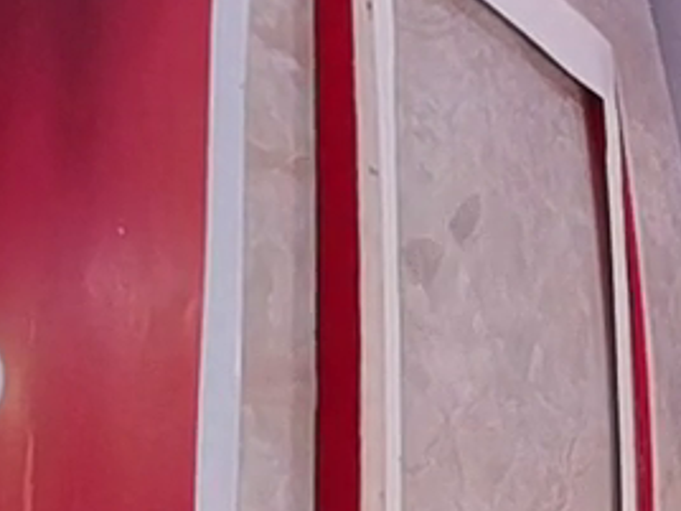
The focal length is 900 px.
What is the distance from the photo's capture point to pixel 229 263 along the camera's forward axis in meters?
0.295

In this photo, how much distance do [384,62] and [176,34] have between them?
0.115 m

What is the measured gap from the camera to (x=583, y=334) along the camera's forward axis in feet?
1.769

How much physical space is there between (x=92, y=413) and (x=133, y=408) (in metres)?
0.015

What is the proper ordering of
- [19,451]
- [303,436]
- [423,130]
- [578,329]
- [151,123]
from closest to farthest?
[19,451], [151,123], [303,436], [423,130], [578,329]

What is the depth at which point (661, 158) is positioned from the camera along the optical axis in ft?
2.506

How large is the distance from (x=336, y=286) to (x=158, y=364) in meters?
0.092

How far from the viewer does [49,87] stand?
0.809ft

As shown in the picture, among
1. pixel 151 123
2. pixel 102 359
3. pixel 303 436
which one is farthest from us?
pixel 303 436

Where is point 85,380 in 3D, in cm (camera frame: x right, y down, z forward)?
(-7.0, 3.6, 24.2)

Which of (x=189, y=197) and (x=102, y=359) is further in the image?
(x=189, y=197)

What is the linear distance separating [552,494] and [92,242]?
0.320 metres

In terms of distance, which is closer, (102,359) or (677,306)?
(102,359)

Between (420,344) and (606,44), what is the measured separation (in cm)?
38.9

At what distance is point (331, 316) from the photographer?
0.334m

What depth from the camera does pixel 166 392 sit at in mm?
265

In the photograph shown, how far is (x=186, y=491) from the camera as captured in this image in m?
0.264

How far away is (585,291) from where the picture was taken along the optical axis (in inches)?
21.81

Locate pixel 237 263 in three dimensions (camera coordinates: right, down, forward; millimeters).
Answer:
(-34, 3, 298)

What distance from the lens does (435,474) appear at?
384mm

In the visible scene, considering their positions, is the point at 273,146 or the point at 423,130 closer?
the point at 273,146

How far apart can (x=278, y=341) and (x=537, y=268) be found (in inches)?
8.97

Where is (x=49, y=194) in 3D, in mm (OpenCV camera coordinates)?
(-81, -16, 242)
